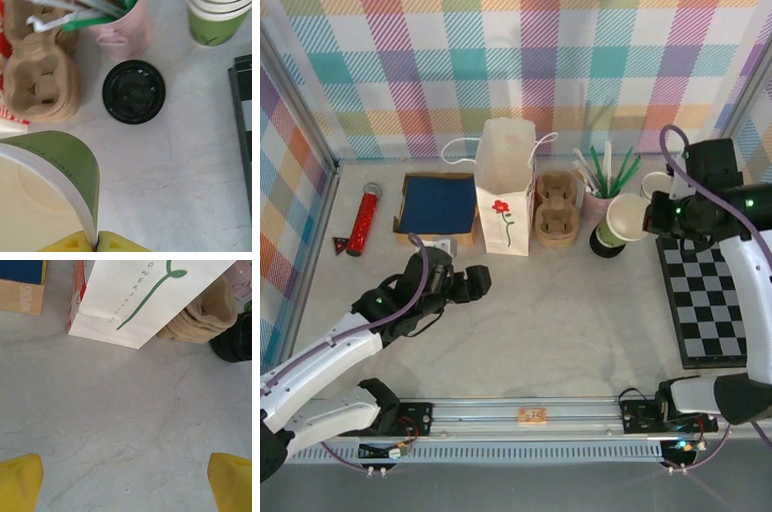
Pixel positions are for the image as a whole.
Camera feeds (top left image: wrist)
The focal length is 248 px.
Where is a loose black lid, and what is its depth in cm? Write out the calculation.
Position in the image: (133, 91)
Endpoints: (133, 60), (133, 124)
Size in pixels = 124 - 60 = 64 px
True size ≈ 8.9 cm
Depth = focal length * true size / size in pixels = 248 * 8.9 / 64 = 34.5 cm
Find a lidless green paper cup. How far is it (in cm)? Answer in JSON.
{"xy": [58, 157], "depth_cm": 9.2}
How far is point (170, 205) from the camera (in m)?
0.38
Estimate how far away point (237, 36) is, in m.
0.36
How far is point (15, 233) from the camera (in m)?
0.14
